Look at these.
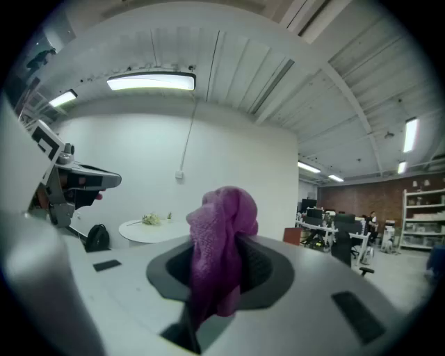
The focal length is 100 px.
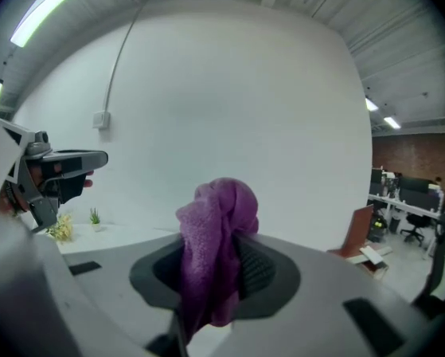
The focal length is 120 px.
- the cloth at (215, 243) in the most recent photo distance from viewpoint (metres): 0.08
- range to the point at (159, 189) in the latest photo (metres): 0.53
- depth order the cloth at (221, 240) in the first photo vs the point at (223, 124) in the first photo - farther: point at (223, 124) in the first photo
